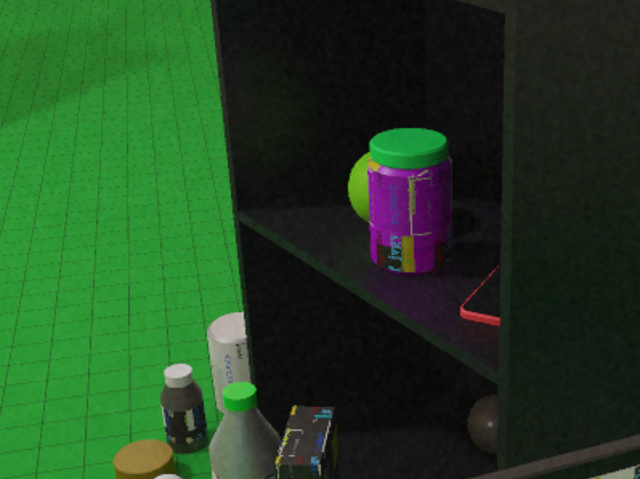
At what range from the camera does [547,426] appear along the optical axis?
0.849 m

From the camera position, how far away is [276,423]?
4.112 feet

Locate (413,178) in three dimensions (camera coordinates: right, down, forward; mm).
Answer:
(80, -53, 927)

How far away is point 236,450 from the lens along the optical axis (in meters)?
0.997

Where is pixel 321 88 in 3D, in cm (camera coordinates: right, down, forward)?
(0.3, -15.6, 113.6)

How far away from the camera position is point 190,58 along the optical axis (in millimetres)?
2810

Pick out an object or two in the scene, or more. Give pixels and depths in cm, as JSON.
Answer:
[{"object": "cylinder", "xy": [143, 462], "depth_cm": 119.2}, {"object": "bottle", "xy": [244, 471], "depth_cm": 99.9}]

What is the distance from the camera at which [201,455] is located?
124.8cm

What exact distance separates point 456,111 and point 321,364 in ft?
1.092

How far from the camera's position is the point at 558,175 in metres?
0.759

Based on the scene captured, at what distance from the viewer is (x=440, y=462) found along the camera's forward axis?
1182 mm

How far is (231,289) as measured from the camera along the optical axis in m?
1.625
